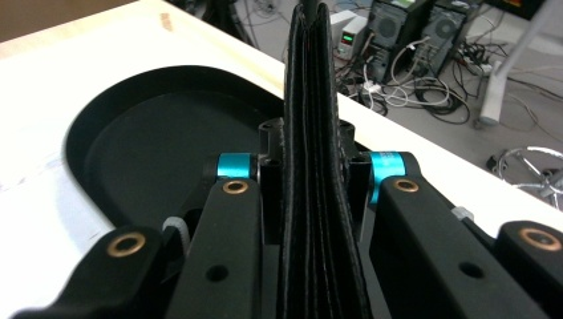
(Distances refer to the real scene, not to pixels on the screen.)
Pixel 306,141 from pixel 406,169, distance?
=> Straight line: 3.2 cm.
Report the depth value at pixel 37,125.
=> About 25.6 cm from the camera.
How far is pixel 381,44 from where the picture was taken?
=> Close to 126.7 cm.
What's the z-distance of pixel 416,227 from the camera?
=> Depth: 6.0 cm.
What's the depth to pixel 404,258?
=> I'd estimate 6.3 cm.
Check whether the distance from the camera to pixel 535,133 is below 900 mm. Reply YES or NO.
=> NO
